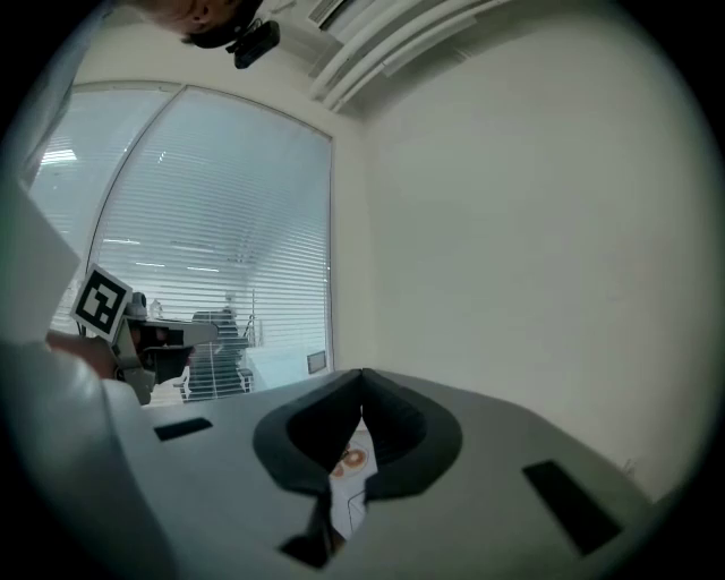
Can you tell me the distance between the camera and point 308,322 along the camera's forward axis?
0.78 m

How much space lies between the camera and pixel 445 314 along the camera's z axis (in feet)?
2.25

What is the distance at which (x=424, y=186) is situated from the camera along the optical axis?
2.540 ft

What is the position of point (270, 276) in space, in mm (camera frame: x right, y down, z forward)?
(-400, -46, 685)

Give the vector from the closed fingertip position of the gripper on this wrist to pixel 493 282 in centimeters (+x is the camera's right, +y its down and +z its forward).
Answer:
(49.1, -7.1, 44.0)

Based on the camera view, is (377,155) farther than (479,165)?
Yes

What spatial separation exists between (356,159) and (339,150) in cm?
15.6

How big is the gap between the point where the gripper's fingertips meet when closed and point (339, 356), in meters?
0.77

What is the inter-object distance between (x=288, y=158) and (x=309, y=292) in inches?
30.60

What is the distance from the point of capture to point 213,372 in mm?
479

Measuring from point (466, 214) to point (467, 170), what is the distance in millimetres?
219

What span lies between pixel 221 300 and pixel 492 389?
1.09 meters

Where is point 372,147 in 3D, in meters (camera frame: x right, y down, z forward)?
(0.070, -1.069, 1.094)

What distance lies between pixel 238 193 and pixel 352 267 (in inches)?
27.06

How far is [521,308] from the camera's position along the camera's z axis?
0.47 meters

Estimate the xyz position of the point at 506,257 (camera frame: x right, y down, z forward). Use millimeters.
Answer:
(523, -108, 510)

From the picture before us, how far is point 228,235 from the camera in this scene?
58.2 centimetres

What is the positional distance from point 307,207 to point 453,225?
72.8 centimetres

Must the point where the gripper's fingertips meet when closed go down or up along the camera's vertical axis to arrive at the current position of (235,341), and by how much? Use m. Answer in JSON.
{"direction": "down", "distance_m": 0.156}

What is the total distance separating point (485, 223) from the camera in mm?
567

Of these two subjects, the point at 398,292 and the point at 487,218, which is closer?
the point at 487,218

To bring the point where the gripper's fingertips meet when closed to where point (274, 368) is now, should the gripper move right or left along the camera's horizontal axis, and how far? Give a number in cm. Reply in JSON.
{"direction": "left", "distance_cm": 36.7}

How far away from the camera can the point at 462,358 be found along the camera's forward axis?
61.2 cm

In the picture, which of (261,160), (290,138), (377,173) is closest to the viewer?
(261,160)

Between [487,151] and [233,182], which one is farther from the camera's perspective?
[233,182]

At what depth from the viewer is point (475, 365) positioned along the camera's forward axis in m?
0.57

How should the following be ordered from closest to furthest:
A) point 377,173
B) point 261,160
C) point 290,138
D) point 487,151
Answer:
1. point 487,151
2. point 261,160
3. point 290,138
4. point 377,173
